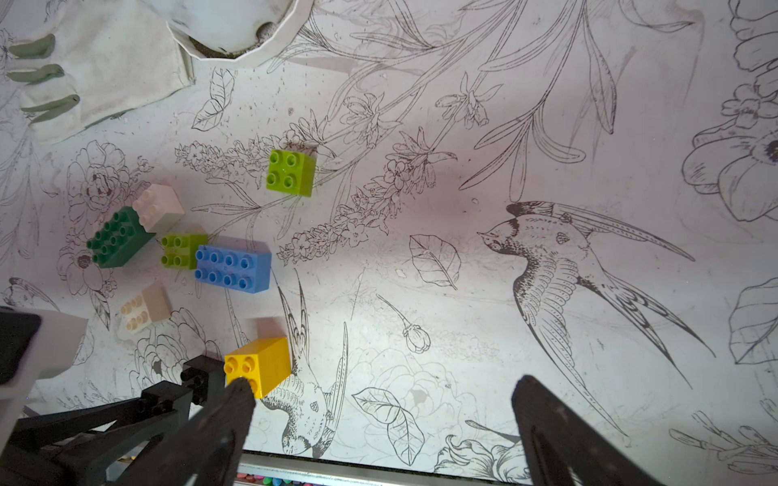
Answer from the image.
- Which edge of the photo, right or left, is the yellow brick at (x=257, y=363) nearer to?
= left
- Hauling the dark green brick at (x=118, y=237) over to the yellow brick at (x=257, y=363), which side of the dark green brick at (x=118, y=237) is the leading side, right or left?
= right
